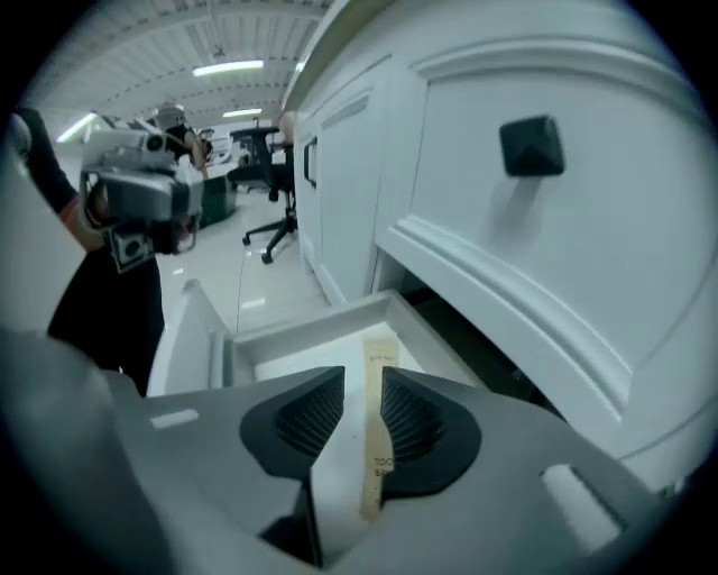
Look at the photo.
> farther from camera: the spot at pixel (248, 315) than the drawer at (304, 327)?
Yes
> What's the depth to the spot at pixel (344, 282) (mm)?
339 mm
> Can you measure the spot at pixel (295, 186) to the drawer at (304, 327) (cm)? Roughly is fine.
67 cm
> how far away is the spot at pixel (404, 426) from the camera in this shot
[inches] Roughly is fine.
3 in
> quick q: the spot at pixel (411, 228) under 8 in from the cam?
Yes
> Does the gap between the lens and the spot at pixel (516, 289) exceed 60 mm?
Yes
